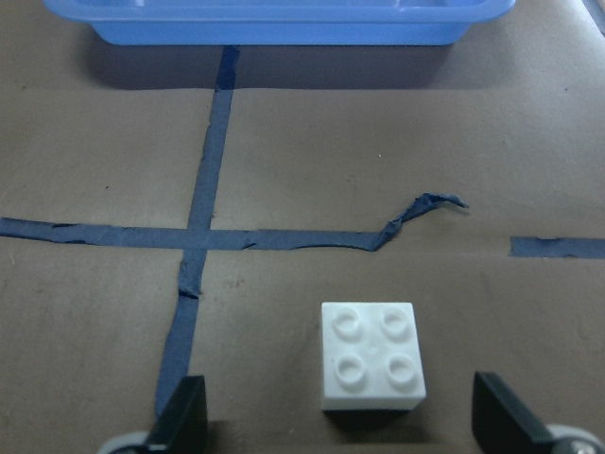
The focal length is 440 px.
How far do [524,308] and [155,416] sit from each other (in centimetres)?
14.3

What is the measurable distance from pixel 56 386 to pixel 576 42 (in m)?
0.333

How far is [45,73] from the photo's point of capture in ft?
0.808

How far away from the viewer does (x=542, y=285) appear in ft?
0.590

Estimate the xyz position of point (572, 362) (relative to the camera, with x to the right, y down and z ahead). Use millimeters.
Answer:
(99, 50, 162)

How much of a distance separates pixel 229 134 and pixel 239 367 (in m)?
0.117

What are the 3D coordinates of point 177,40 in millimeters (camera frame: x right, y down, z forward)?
(-72, -106, 249)

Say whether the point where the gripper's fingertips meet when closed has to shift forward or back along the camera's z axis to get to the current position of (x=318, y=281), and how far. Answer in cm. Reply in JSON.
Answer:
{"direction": "forward", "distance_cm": 1.9}

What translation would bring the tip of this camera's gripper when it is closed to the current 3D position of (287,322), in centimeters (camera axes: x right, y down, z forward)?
(-1.8, -2.1, 0.9)

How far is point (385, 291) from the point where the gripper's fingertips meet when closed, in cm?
4.1

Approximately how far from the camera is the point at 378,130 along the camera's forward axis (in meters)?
0.227

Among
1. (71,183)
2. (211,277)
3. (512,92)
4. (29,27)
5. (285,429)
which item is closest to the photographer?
(285,429)

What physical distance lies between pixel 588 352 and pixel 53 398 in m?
0.194

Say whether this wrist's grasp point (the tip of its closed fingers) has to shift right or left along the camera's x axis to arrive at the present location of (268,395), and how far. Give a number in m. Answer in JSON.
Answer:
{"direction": "left", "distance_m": 0.024}

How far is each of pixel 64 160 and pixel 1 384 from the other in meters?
0.105

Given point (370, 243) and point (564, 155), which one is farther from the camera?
point (564, 155)

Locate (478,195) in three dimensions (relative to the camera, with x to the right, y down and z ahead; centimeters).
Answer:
(8.1, -1.5, 20.5)

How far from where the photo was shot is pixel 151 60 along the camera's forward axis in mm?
254

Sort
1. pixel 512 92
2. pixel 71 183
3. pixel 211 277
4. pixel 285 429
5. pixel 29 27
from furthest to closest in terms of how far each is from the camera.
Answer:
pixel 29 27
pixel 512 92
pixel 71 183
pixel 211 277
pixel 285 429

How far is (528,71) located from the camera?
0.257 m

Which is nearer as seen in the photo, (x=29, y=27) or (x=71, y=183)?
(x=71, y=183)

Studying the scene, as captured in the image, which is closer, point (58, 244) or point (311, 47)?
point (58, 244)

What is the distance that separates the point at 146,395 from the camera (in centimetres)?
15.3

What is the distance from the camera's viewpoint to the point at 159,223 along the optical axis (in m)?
0.193

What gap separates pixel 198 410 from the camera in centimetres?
13.6

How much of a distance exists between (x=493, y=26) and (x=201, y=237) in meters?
0.231

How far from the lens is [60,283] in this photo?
17.6 centimetres
